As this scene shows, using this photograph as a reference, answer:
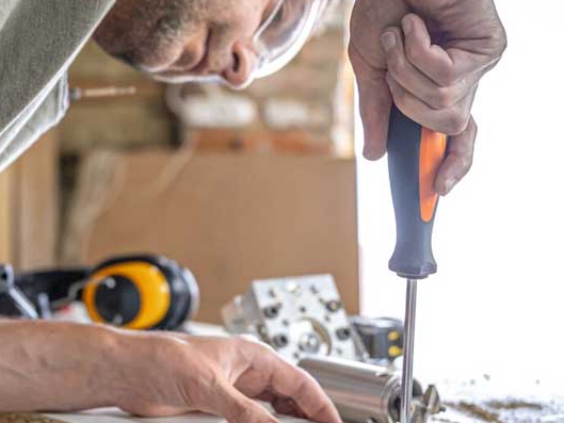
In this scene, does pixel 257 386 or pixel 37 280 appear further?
pixel 37 280

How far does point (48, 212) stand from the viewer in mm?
3638

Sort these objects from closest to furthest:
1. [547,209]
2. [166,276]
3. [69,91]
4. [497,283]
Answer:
[69,91] < [166,276] < [497,283] < [547,209]

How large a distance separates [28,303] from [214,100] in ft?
7.37

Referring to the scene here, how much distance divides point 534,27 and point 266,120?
1.98 meters

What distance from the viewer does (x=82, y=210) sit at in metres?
3.56

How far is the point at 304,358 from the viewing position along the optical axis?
110 centimetres

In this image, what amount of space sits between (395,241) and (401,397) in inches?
5.5

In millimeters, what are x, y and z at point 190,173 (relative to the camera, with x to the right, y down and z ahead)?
(-308, -129, 3357)

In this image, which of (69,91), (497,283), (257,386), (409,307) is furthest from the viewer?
(497,283)

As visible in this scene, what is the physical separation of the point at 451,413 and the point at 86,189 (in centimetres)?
270

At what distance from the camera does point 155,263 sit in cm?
150

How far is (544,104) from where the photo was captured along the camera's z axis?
6.87 feet

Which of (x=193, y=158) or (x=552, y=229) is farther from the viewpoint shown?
(x=193, y=158)

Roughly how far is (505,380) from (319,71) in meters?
2.44

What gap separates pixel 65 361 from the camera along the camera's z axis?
101cm

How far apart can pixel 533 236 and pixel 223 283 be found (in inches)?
51.3

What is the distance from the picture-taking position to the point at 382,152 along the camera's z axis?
91 cm

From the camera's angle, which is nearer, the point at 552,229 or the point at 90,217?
the point at 552,229

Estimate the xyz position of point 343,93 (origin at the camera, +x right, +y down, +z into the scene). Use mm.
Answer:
(218, -421, 3601)

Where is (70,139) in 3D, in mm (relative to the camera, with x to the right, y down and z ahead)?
(-799, -275, 3753)

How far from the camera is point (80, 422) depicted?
964 millimetres

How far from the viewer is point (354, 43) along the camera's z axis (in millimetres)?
903
